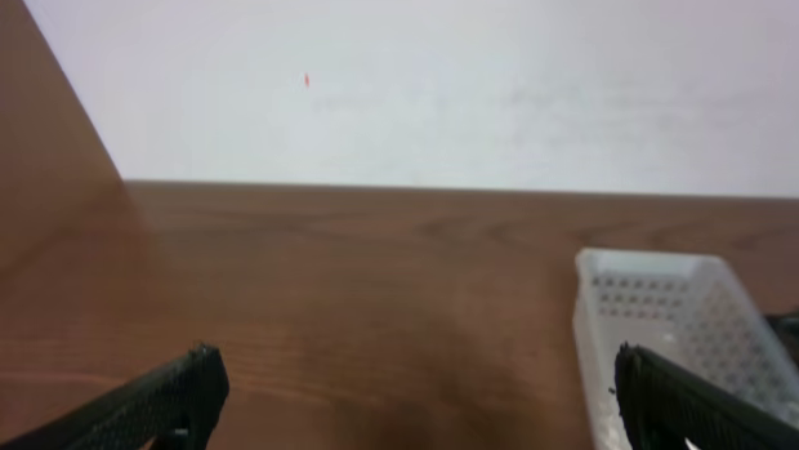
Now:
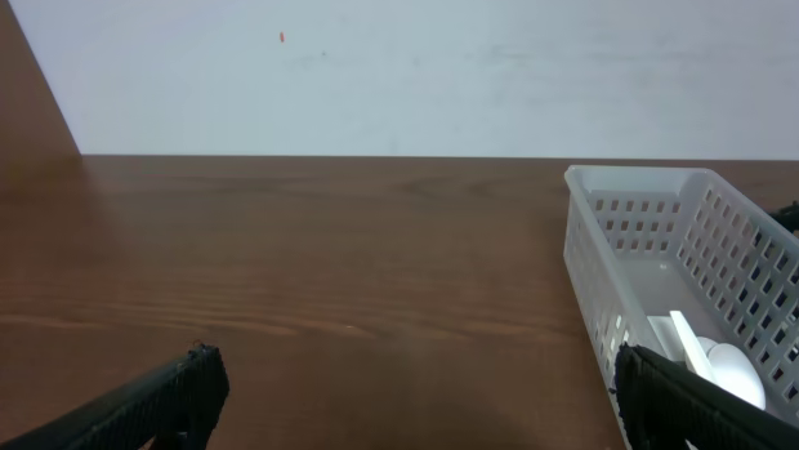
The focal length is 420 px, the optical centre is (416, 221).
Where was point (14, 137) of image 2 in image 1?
[64, 174]
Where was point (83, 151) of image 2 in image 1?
[124, 176]
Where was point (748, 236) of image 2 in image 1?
[746, 341]
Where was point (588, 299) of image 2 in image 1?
[590, 386]
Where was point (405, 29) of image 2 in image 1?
[428, 72]
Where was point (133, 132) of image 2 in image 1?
[168, 160]
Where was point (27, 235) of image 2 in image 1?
[86, 279]
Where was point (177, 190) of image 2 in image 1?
[212, 227]
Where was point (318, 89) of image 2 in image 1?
[343, 126]
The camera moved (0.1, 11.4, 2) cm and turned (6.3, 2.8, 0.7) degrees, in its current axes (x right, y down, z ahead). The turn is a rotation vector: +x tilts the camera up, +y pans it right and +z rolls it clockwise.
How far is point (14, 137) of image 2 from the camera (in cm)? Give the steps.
Same point in image 1: (64, 174)
Lens distortion: small
With the camera's turn undone = (64, 174) rotated by (-6.3, -2.8, -0.7) degrees = (29, 224)
Parallax in y = 224 - 137 = 87 px
Pixels from centre = 224 - 221 = 3 px
Depth = (focal length × move down - pixels from centre × move ahead) / parallax = (420 × 11.4 - 3 × 2) / 87 = (4788 - 6) / 87 = 4782 / 87 = 55.0 cm
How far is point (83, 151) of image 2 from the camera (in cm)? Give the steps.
Same point in image 1: (124, 176)
Lens distortion: small
With the camera's turn undone = (124, 176) rotated by (-6.3, -2.8, -0.7) degrees = (94, 225)
Parallax in y = 225 - 151 = 74 px
Pixels from centre = 225 - 221 = 4 px
Depth = (focal length × move down - pixels from centre × move ahead) / parallax = (420 × 11.4 - 4 × 2) / 74 = (4788 - 8) / 74 = 4780 / 74 = 64.6 cm
